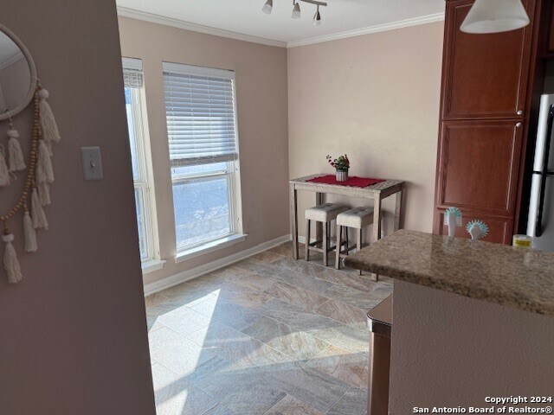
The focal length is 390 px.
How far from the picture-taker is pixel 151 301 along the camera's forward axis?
129 inches

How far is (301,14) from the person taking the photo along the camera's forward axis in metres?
3.17

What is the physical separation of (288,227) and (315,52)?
206cm

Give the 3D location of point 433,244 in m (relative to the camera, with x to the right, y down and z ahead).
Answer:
(0.42, 0.10, 1.03)

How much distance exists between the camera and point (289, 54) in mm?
4367

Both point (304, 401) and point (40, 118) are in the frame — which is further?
point (304, 401)

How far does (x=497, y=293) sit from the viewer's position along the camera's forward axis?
0.76m

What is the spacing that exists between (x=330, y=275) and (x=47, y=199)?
111 inches

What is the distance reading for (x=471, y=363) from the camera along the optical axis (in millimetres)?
875

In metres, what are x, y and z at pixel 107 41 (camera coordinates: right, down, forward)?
(-0.61, -0.60, 1.39)

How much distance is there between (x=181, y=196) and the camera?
3.62m

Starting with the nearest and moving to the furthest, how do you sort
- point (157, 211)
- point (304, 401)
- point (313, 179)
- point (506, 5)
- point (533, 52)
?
1. point (506, 5)
2. point (304, 401)
3. point (533, 52)
4. point (157, 211)
5. point (313, 179)

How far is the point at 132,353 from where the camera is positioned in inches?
63.2

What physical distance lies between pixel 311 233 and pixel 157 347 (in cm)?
241

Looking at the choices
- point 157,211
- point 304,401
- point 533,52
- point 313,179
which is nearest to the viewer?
point 304,401

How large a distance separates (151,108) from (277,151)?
5.46ft

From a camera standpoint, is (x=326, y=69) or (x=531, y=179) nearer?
(x=531, y=179)

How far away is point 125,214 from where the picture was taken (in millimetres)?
1509

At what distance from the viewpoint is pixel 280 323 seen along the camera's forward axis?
2867 millimetres

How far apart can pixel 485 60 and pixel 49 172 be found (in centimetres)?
272

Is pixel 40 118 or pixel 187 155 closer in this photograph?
pixel 40 118

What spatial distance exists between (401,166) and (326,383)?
2343mm

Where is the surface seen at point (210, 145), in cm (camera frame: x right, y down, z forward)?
(-65, -60, 376)
